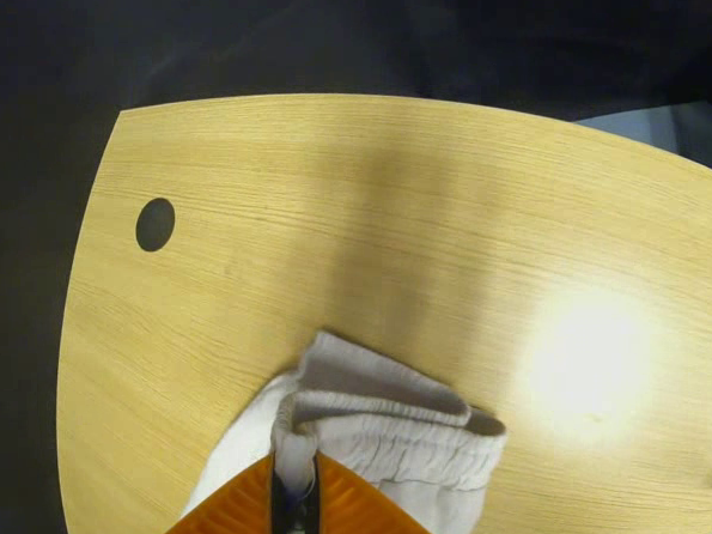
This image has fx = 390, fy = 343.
Query: Find which of point 383,302 and point 32,295 lies farther from the camera.
Result: The more distant is point 32,295.
Query: Find which of point 64,290 and point 516,365 lies farther from the camera.
Result: The more distant is point 64,290.
Query: Give me the depth of point 139,406. Report lengths in millimetres.
Result: About 302 millimeters.
Query: What is the distance between the camera and point 38,387, in millimetres?
Result: 322 millimeters, roughly.
Query: Quick one: depth of point 188,387, in millimetres?
Result: Looks like 286 millimeters.
Query: Based on this photo, what's the distance between point 139,406 and point 64,290, in millimetres?
Result: Roughly 191 millimeters.
Query: Can you measure point 383,302 to point 188,387, in millimetres?
Result: Approximately 185 millimeters.
